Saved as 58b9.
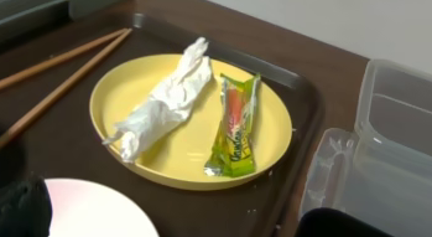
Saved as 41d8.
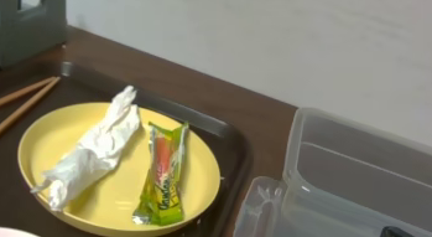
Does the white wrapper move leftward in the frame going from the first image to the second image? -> yes
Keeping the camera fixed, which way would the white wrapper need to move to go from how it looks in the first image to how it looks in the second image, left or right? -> left
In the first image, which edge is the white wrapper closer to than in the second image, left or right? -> right
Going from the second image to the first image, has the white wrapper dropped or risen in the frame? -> risen
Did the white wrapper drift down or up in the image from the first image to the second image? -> down
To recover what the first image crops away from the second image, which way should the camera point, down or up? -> up
